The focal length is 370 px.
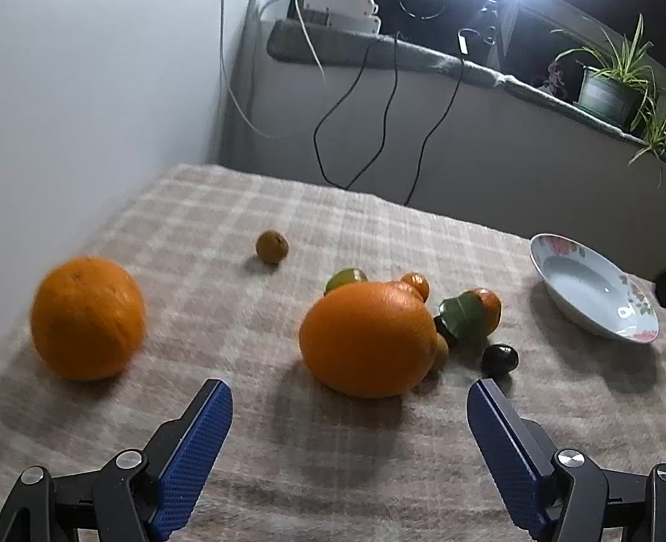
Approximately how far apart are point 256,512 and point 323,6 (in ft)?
2.35

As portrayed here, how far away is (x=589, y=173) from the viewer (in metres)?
0.64

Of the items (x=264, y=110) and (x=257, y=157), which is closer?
(x=264, y=110)

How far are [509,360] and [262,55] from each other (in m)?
0.63

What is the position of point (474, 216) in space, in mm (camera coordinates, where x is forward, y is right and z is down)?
(732, 296, -116)

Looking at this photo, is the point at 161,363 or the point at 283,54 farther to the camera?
the point at 283,54

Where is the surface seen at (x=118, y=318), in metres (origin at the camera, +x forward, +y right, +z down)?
(0.168, -0.111, 0.023)

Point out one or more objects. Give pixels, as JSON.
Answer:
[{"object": "greenish fruit", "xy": [345, 280]}]

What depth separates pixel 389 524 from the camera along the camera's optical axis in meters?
0.14

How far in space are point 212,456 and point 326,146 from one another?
640 millimetres

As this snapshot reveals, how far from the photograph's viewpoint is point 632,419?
211mm

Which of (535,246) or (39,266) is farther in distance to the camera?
(535,246)

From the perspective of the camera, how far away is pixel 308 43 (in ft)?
1.82

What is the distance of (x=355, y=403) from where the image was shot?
20.2 cm

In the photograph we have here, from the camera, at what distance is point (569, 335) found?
0.29 meters

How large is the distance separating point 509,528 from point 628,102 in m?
0.88

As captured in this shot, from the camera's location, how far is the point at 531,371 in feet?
0.81

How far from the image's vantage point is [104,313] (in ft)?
0.53
